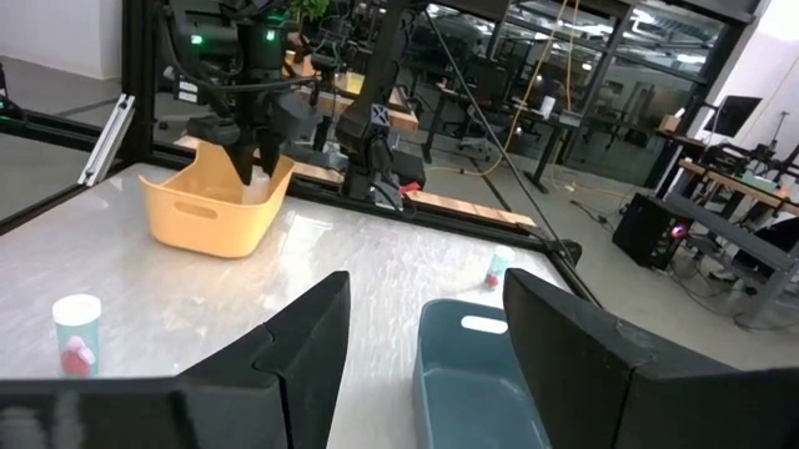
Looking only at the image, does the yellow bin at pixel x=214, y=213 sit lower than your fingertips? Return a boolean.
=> False
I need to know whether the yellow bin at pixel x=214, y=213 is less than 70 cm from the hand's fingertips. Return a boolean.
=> True
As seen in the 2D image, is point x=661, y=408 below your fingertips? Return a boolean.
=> True
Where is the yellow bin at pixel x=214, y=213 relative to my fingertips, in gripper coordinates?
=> 20.9 cm to the left; 8.9 cm down; 31.9 cm forward
